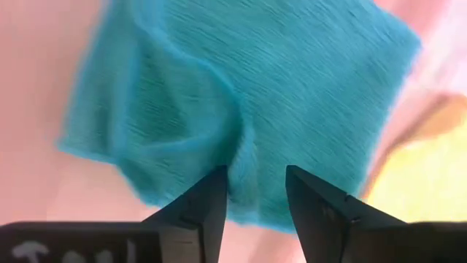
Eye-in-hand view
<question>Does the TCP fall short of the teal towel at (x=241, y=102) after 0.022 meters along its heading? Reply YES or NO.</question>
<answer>YES</answer>
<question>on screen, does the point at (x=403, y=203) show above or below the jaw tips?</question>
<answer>below</answer>
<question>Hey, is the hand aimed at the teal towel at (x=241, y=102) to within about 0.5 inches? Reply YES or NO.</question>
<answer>NO</answer>
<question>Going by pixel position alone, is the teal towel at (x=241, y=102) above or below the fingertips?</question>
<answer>above</answer>
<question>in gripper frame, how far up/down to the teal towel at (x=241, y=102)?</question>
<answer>0.025 meters up</answer>
